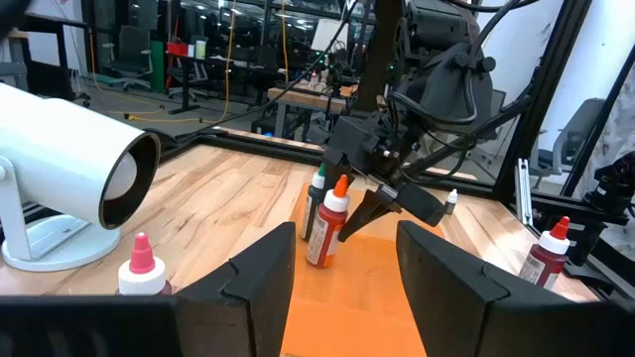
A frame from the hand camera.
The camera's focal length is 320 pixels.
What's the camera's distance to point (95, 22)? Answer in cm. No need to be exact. 374 centimetres
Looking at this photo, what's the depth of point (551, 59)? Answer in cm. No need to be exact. 64 centimetres
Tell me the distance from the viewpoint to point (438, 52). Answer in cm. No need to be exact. 33 centimetres
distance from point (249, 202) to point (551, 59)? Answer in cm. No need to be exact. 65 centimetres
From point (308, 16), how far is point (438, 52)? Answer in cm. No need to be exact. 389 centimetres
